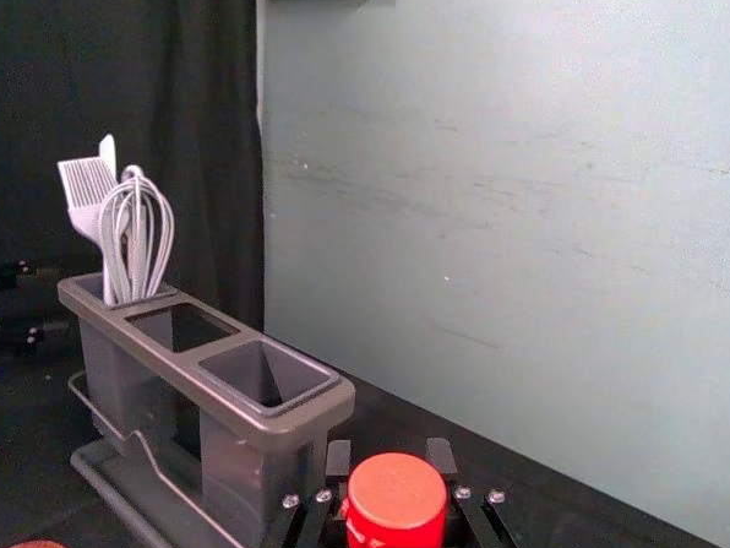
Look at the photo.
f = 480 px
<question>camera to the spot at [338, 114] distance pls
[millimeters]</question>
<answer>871</answer>
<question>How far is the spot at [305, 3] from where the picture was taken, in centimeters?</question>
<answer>85.5</answer>
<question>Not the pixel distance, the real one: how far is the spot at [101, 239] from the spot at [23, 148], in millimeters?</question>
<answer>608</answer>
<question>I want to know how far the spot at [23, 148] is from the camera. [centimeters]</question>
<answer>75.7</answer>
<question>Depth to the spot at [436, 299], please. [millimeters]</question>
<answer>844</answer>
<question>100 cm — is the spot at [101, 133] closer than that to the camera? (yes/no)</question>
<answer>yes</answer>
